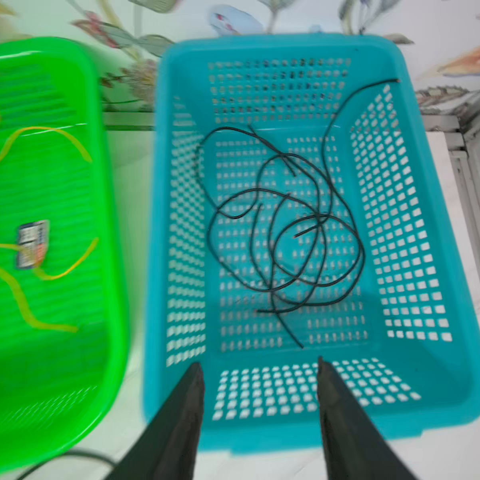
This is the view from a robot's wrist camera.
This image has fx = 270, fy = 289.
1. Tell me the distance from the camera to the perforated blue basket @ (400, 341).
278 mm
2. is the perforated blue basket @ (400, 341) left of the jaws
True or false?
false
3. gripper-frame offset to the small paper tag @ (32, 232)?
left: 275 mm, down: 59 mm, forward: 222 mm
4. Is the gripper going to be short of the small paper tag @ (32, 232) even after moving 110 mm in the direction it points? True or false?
true
